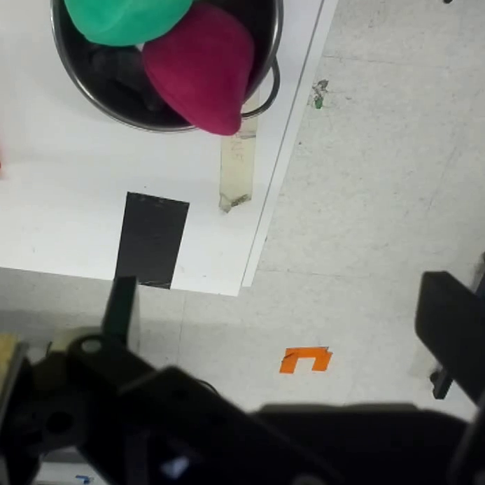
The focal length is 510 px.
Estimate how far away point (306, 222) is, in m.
1.334
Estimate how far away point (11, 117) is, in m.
0.356
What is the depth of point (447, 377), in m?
1.593
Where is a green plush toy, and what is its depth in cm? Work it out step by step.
Location: (122, 16)
Endpoints: (71, 16), (181, 16)
Apparent span = 181 − 71 = 110 px
Real span ≈ 5.1 cm
Distance from the camera = focal length × real span / apparent span = 510 × 5.1 / 110 = 23.6 cm
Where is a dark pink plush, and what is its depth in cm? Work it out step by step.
Location: (199, 58)
Endpoints: (169, 105), (252, 38)
Apparent span = √((252 − 169)² + (105 − 38)²) = 107 px
Real span ≈ 5.7 cm
Distance from the camera = focal length × real span / apparent span = 510 × 5.7 / 107 = 27.2 cm
